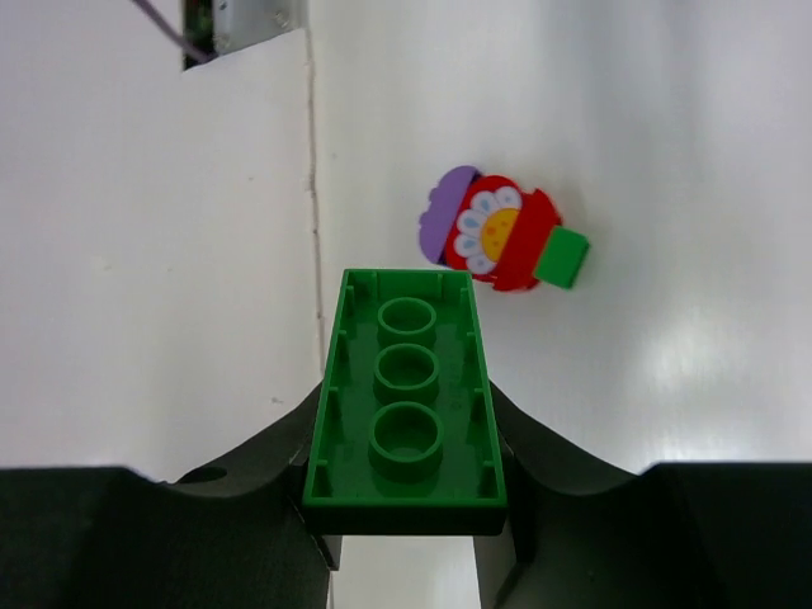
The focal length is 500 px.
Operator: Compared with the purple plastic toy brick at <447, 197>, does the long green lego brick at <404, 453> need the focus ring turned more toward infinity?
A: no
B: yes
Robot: A: no
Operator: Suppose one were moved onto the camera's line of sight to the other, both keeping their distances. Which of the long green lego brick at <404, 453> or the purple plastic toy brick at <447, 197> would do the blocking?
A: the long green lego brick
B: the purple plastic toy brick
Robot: A: the long green lego brick
